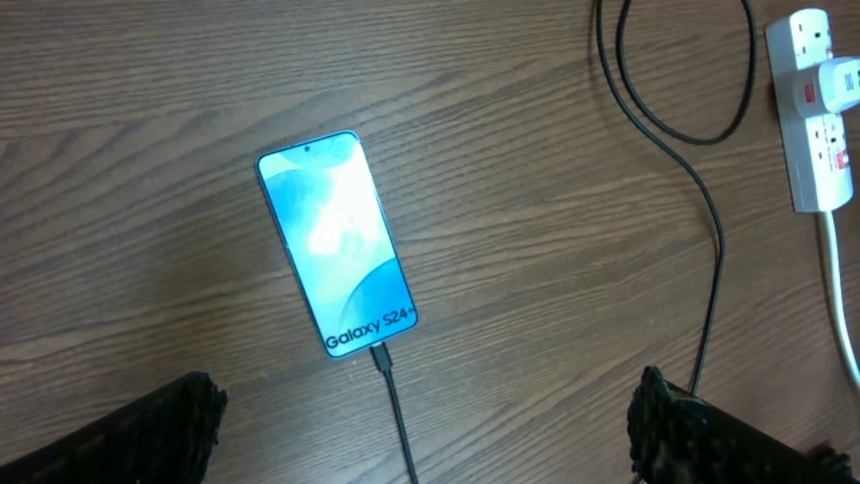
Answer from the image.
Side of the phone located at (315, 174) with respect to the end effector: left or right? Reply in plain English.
Left, no doubt.
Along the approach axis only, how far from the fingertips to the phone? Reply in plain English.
232mm in the pointing direction.
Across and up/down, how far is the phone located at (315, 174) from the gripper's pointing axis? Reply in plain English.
Move 83mm left and 21mm down.
